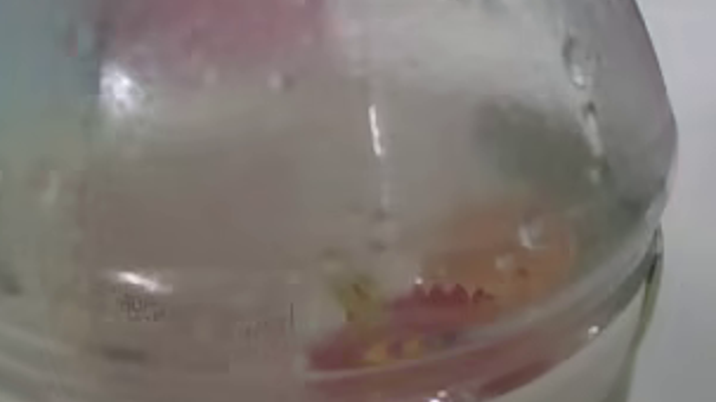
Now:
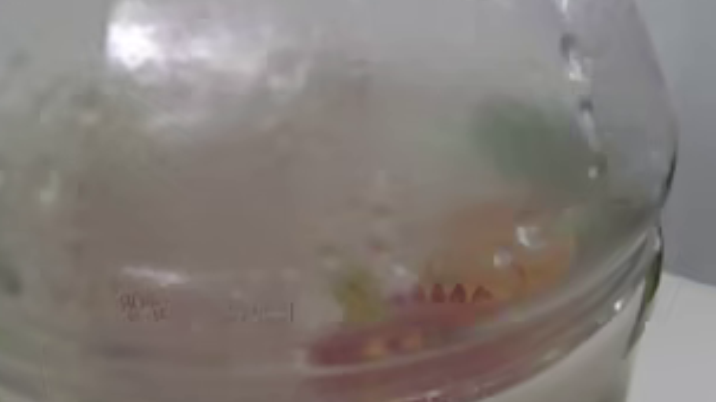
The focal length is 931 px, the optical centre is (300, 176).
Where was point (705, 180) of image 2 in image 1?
out of view
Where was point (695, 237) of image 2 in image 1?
out of view
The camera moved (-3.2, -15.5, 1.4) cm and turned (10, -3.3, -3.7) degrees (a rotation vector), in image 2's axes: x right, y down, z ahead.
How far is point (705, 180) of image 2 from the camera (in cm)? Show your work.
Same point in image 1: out of view, so can't triangulate
Estimated depth ≈ 106.2 cm
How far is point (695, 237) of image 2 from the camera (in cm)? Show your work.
Same point in image 1: out of view, so can't triangulate
Estimated depth ≈ 107.7 cm
